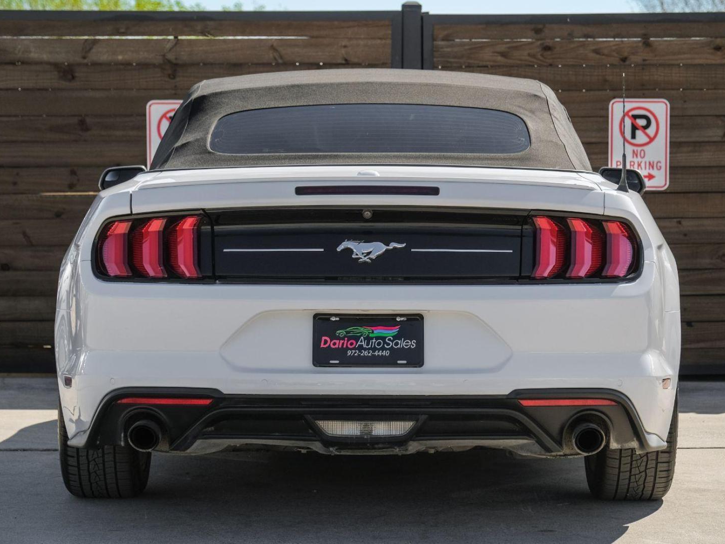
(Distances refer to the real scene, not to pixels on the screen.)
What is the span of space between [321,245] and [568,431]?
0.99 meters

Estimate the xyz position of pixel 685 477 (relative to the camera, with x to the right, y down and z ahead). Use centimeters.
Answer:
(140, 89, 951)

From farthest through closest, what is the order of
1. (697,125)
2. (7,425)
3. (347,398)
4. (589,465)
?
1. (697,125)
2. (7,425)
3. (589,465)
4. (347,398)

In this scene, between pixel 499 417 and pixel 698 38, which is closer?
pixel 499 417

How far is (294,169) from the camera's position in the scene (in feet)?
23.9

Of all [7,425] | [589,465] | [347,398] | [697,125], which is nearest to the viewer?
[347,398]

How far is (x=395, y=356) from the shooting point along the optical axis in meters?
6.85

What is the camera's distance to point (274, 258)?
6.95 meters

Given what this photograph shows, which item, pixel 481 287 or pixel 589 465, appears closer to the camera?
pixel 481 287

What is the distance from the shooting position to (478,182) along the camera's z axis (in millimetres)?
6943

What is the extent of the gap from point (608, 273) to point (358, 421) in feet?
3.07

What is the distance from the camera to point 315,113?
28.6 ft

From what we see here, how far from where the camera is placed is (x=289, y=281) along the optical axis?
6915mm

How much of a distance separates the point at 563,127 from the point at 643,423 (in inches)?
86.6

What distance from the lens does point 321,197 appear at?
6.89 m

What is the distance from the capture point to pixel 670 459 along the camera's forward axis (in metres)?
8.06

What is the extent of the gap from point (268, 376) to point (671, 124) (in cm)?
982

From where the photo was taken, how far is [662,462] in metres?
8.07

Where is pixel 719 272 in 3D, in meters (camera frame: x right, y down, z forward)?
(2.62, 0.01, 16.07)

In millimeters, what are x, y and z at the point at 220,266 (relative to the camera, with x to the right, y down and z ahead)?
(-452, -17, 6993)

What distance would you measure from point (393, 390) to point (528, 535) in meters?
0.98

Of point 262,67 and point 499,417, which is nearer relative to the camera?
point 499,417

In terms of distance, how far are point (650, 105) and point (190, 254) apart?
961cm
